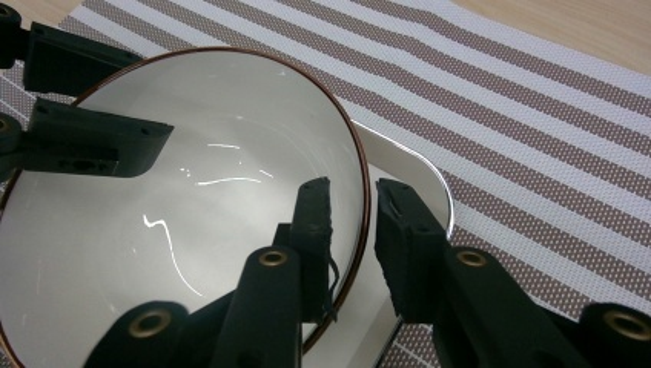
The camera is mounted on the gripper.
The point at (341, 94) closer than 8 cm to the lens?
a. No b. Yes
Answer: a. No
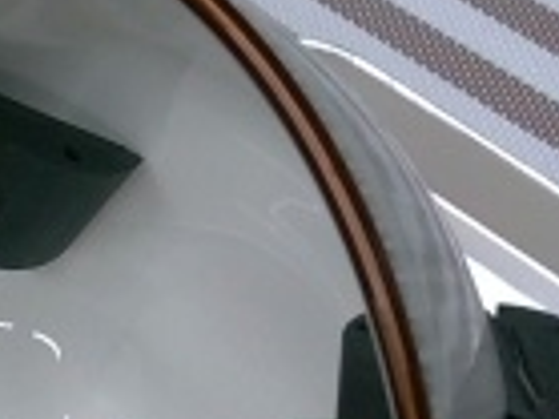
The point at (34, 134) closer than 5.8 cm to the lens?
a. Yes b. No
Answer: b. No
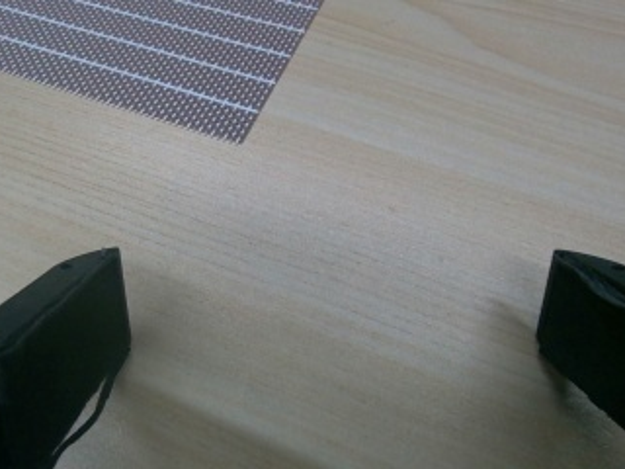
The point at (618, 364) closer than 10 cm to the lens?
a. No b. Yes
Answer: b. Yes
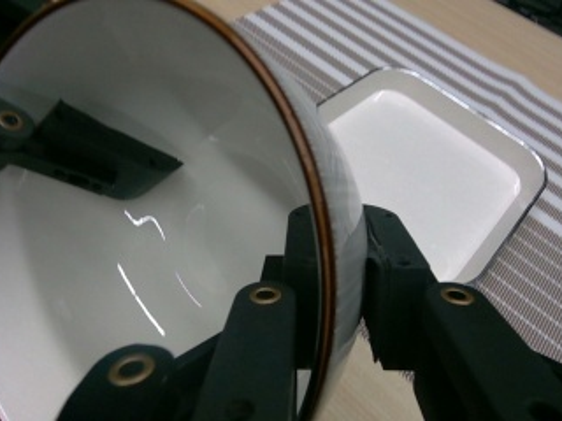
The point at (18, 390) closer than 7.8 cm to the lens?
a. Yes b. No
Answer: b. No
